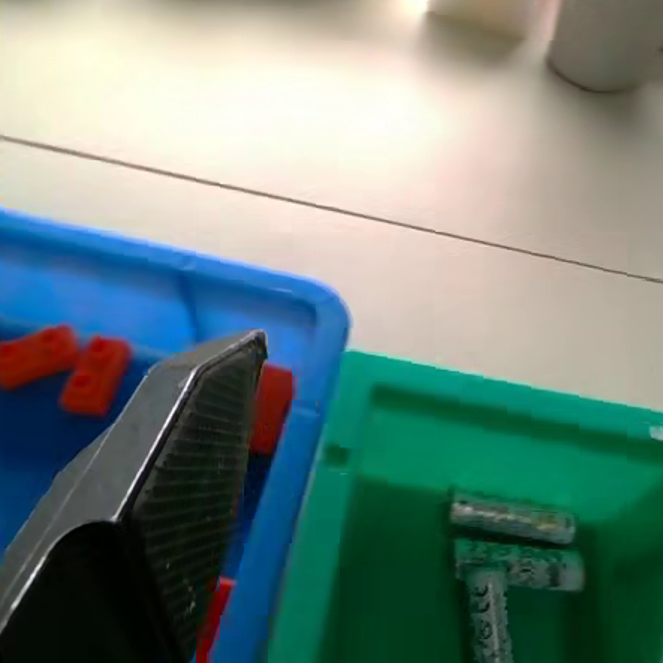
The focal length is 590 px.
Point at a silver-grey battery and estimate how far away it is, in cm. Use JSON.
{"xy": [529, 521], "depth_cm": 21.0}
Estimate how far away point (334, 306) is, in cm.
20.0
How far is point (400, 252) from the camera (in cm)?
30.3
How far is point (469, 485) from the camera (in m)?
0.211
